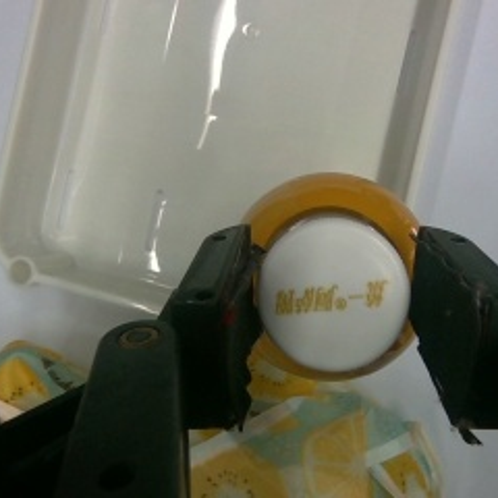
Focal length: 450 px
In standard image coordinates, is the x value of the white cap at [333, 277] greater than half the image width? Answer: yes
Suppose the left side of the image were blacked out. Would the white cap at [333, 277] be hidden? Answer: no
